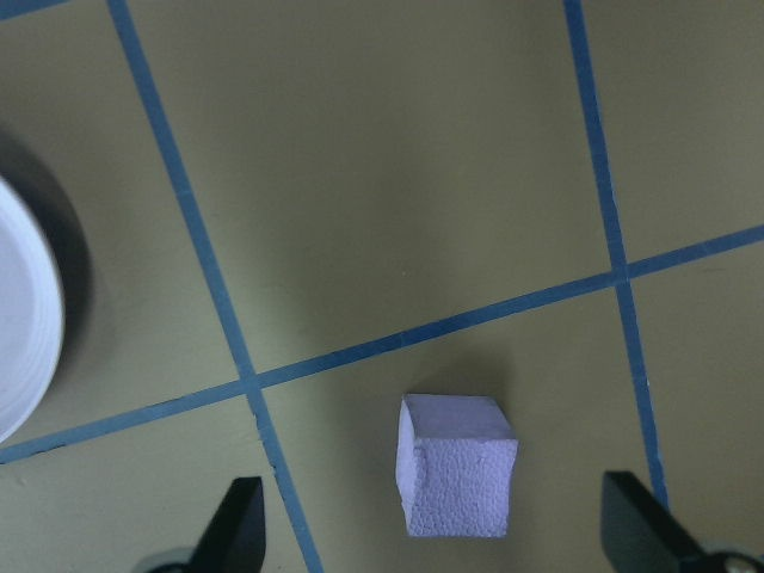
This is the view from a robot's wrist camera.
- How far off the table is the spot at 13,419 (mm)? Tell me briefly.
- It's 24 millimetres up.
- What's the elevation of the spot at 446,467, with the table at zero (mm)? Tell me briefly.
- Its height is 63 millimetres.
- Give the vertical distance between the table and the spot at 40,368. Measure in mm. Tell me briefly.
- Its height is 16 millimetres.
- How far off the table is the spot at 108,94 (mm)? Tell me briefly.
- Its height is 0 millimetres.
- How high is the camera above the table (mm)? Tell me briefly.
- The camera is at 329 millimetres.
